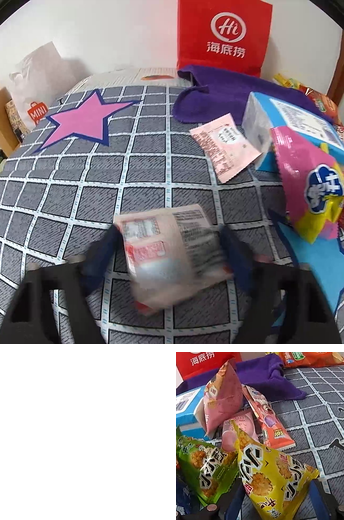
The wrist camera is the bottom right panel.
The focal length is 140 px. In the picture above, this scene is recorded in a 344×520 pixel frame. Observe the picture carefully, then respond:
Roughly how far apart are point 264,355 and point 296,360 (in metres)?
0.230

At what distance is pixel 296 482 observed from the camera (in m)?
0.091

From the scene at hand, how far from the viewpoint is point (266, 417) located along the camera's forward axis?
17.2cm

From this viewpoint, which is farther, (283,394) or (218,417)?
(283,394)

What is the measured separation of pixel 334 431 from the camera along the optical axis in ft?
0.499

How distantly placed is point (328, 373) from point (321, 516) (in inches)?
12.86

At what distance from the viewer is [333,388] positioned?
0.226m

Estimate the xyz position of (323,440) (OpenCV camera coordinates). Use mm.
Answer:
(74, 5, 148)

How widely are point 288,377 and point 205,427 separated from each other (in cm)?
21.9

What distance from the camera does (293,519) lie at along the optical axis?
95 millimetres

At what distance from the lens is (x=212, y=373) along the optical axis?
39.7cm

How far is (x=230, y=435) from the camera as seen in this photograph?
163 mm

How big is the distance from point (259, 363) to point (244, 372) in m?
0.051

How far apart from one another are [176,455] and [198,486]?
0.038 m

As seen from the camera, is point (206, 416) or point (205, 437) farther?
point (205, 437)

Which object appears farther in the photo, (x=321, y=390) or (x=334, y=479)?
(x=321, y=390)

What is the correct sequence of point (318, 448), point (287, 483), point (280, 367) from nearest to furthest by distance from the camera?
1. point (287, 483)
2. point (318, 448)
3. point (280, 367)

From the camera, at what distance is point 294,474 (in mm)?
92

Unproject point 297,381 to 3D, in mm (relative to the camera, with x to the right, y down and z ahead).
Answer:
(76, -118, 268)

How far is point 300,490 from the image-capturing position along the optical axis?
0.308 feet

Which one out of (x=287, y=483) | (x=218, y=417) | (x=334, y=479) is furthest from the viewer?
(x=218, y=417)

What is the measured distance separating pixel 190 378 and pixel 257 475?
47.9 cm

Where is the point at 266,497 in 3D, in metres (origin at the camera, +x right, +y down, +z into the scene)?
(0.003, 0.040, 0.083)
